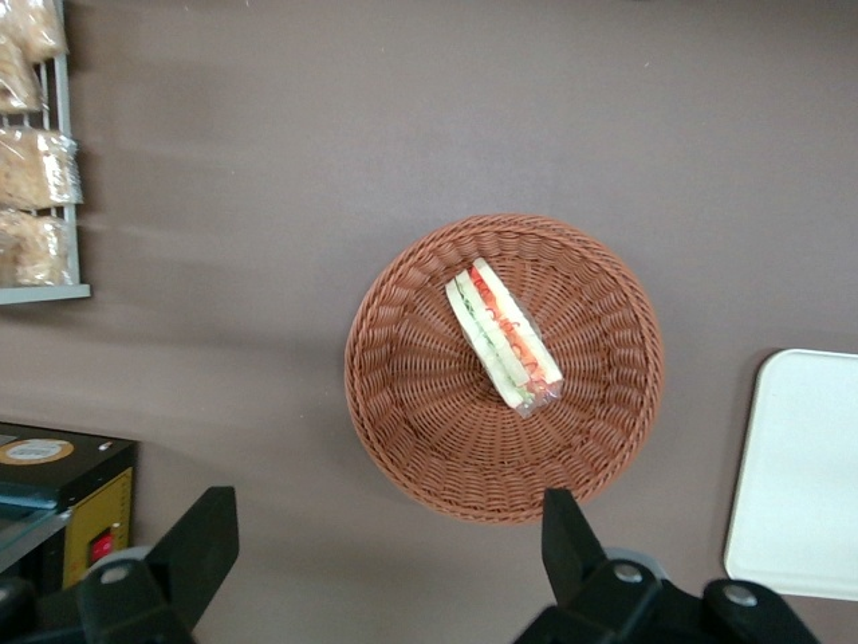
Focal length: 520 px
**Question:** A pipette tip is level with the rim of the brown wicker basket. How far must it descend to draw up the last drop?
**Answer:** roughly 4 cm

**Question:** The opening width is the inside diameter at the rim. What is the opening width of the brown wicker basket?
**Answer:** roughly 27 cm

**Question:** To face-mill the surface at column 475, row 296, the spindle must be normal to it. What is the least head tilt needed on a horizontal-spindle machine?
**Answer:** roughly 41°

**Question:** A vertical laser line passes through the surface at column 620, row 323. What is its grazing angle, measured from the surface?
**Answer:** roughly 28°

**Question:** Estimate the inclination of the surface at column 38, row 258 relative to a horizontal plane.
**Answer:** roughly 7°

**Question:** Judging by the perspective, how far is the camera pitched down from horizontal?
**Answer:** roughly 83°

